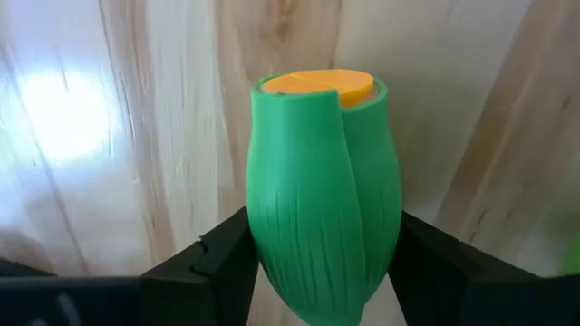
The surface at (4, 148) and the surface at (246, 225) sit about 14.8 cm from each other.
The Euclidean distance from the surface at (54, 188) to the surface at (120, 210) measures 3.9 cm.
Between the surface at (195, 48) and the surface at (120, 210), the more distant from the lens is the surface at (120, 210).
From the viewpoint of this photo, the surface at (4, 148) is 14.7 cm away.
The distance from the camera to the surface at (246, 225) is 8.6 cm.
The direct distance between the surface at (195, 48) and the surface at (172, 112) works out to 2.8 cm.
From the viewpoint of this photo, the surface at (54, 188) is 15.4 cm away.
